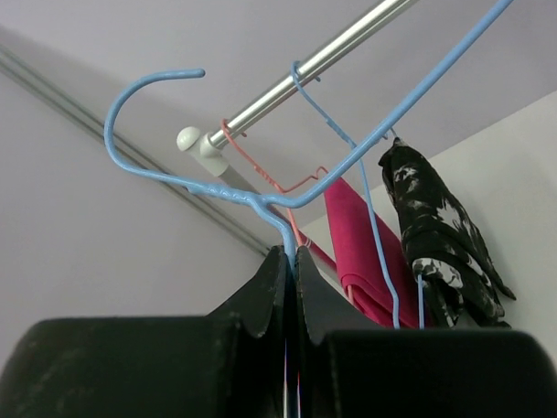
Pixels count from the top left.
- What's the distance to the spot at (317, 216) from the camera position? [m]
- 0.96 m.
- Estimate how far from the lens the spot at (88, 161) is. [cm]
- 74 cm.
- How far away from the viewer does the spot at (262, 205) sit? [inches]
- 6 in.
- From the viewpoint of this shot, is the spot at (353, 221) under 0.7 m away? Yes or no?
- Yes.
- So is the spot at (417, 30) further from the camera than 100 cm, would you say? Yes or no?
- No.
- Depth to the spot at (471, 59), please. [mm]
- 648 mm.
